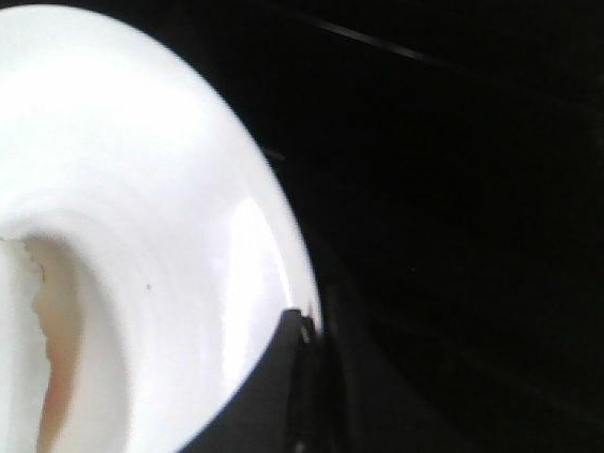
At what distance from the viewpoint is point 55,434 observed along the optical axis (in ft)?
0.503

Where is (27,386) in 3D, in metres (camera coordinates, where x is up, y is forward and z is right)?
(-0.044, 0.152, -0.077)

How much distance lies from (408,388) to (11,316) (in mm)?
122

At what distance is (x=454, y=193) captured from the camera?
0.197 metres

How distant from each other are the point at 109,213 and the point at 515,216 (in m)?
0.139

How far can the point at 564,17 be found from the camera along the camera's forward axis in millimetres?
204

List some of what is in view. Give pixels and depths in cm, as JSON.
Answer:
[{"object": "plate", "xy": [131, 174], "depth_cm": 15.1}]

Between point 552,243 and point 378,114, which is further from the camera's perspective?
point 378,114

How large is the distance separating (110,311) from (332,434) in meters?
0.087

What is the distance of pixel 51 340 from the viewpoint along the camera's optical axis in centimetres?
15.7

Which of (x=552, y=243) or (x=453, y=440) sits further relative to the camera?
(x=552, y=243)

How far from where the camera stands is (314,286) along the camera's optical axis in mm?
117

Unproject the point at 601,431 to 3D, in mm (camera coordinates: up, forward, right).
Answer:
(-66, 173, 96)

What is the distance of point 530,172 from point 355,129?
2.67 inches

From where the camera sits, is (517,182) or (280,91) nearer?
(517,182)

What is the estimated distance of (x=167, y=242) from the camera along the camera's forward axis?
14.7 centimetres

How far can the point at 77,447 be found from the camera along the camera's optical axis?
0.495 feet

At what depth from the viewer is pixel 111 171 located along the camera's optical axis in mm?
153
